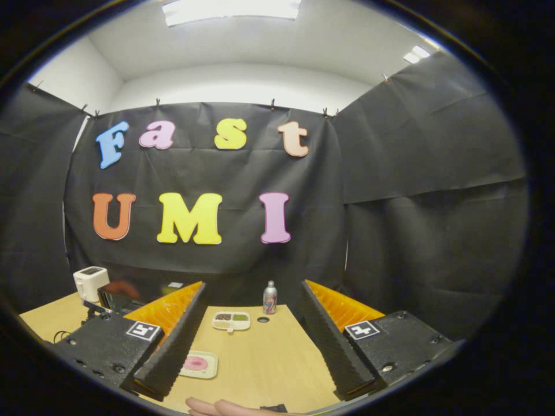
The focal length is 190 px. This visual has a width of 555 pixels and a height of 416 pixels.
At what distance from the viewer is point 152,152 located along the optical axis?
87.0cm

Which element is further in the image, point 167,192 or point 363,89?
point 363,89

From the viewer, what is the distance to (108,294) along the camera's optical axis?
0.381 m

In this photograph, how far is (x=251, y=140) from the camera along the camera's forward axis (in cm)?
107.7

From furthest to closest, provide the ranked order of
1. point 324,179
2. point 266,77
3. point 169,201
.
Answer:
point 266,77 > point 324,179 > point 169,201

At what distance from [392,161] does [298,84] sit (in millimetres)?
1436

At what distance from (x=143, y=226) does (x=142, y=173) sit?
0.347 m

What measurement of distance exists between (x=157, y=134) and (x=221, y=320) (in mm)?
1207

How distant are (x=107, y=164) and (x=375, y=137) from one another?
157.2 centimetres

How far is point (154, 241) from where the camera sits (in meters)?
0.829

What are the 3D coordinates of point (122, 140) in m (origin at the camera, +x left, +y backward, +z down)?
(0.954, -0.797, -0.503)

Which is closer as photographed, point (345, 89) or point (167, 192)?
point (167, 192)

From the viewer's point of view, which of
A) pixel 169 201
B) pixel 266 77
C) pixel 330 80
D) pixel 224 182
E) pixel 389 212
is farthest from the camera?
pixel 330 80

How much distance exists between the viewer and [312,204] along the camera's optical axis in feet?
3.713

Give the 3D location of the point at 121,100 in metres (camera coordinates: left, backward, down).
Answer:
(1.485, -1.050, -1.267)

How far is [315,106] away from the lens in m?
1.272

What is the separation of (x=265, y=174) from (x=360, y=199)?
573mm

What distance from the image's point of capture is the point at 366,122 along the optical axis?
880mm

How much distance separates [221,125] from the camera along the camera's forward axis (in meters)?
1.013

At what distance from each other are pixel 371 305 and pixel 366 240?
0.408 meters

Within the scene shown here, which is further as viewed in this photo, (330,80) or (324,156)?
(330,80)

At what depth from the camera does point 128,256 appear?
0.753 metres

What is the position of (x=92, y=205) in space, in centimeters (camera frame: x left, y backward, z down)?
(108.2, -69.5, -2.2)
